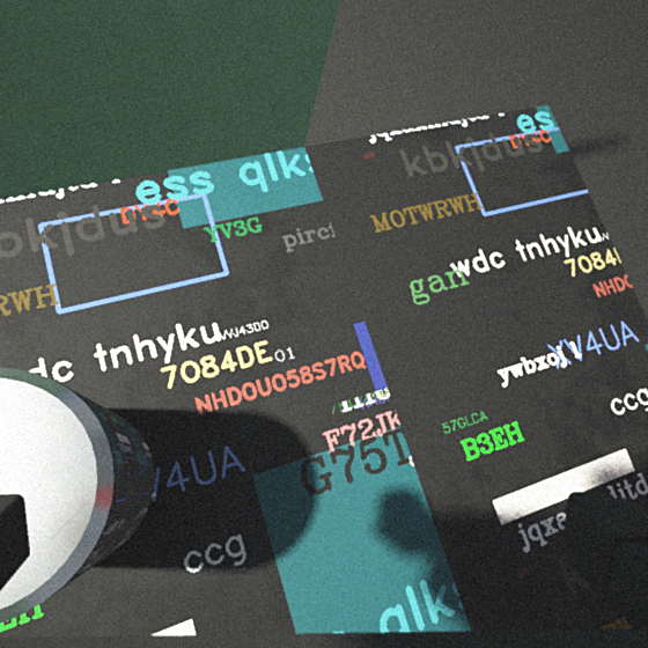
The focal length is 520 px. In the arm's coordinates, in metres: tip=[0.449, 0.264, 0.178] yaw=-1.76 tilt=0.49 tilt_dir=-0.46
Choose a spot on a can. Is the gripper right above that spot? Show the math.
Can: at (66, 483)
Going straight down, the gripper lands at: (252, 491)
Offset right in the picture ≈ -0.061 m
Offset up in the picture ≈ 0.007 m
Picture right, in the arm's axes = (cos(yaw), sin(yaw)) = (cos(-1.76), sin(-1.76)) = (-0.188, -0.982)
Picture up, in the arm's axes = (-sin(yaw), cos(yaw)) = (0.982, -0.188)
Move = offset right × picture right + offset up × picture up = -0.061 × (-0.188, -0.982) + 0.007 × (0.982, -0.188) = (0.018, 0.059) m
Goal = tip + move = (0.449, 0.264) + (0.018, 0.059) = (0.467, 0.323) m
Distance to move = √(0.018² + 0.059²) = 0.062 m
Lined up (within 0.02 m)? 0.062 ≥ 0.02, so no
